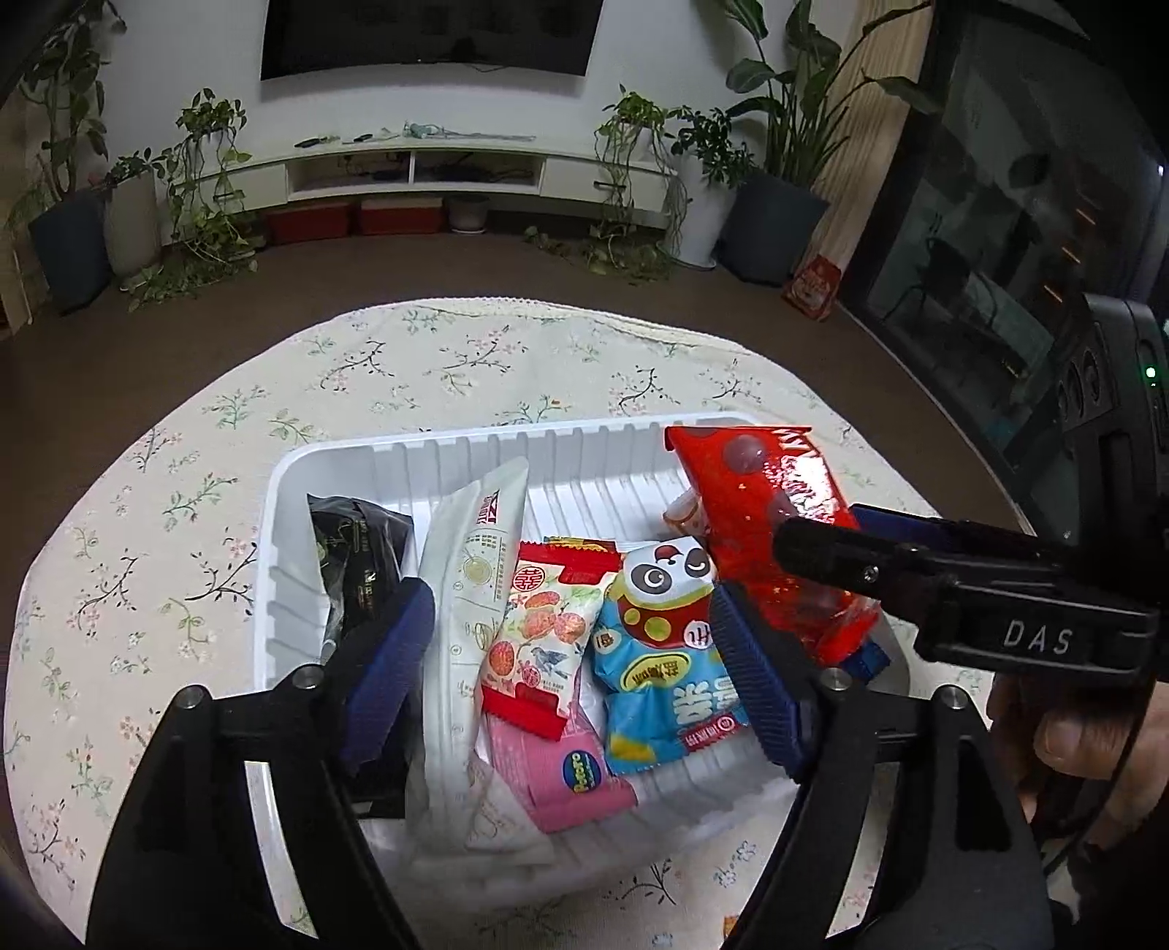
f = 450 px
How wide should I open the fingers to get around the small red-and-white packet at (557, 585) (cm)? 3.1 cm
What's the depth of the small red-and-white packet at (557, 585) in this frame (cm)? 16.3 cm
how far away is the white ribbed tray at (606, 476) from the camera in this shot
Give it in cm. 24.8 cm
